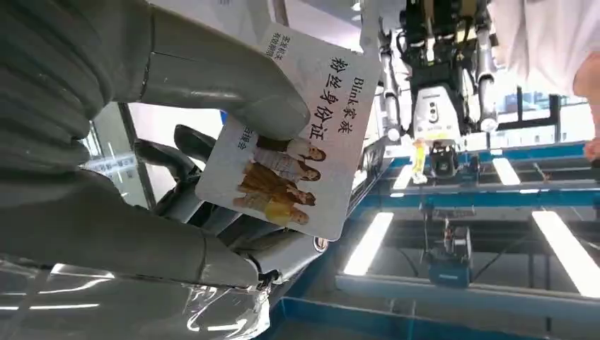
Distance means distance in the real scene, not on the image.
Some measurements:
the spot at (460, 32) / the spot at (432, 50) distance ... 0.21 m.
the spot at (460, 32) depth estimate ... 2.18 m.
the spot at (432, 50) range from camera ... 2.27 m.
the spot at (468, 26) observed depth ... 2.15 m.
